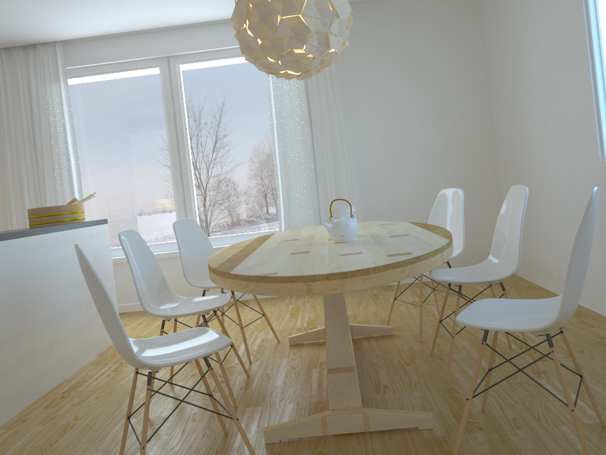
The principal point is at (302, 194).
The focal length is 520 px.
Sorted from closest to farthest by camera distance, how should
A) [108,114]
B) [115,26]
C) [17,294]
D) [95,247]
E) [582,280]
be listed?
1. [582,280]
2. [17,294]
3. [95,247]
4. [115,26]
5. [108,114]

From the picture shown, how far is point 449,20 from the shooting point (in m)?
4.99

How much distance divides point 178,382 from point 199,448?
869 mm

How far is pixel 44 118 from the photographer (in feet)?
16.8

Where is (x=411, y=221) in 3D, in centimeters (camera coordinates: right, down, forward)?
(104, 26, 503)

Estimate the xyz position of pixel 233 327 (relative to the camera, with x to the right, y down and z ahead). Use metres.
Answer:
(-0.54, 1.03, 4.06)

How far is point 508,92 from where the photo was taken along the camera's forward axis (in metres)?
4.52

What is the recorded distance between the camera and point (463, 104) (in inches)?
197

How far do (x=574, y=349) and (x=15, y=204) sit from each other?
4.94 metres

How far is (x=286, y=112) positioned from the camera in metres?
4.99

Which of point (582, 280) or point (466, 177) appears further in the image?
point (466, 177)

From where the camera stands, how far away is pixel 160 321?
4583 mm

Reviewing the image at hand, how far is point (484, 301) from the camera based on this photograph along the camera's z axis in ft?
6.87

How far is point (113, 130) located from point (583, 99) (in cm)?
415

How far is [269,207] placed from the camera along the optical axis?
17.0 feet

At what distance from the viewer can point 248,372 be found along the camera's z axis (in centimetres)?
300

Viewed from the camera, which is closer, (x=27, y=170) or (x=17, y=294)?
(x=17, y=294)

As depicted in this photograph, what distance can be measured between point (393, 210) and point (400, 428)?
122 inches

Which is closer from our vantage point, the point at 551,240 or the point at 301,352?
the point at 301,352

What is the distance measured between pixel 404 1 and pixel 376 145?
1398 mm

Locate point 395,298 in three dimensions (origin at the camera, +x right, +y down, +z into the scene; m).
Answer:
(0.63, 0.71, 3.54)

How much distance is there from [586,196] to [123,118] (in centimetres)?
415

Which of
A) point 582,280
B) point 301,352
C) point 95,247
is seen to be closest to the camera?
point 582,280
